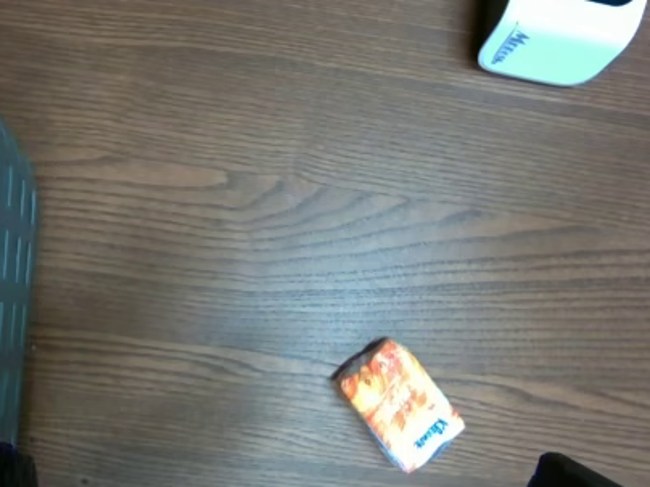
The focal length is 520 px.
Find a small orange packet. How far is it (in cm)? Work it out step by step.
Pixel: (412, 418)
Endpoints: (363, 352), (436, 454)
Size in pixels = √((436 - 363)² + (454 - 352)²) = 125 px
True size ≈ 8.2 cm
Distance from the camera = focal length × true size / size in pixels = 520 × 8.2 / 125 = 34.1 cm
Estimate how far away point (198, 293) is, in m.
0.360
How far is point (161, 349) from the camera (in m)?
0.355
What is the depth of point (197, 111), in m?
0.369
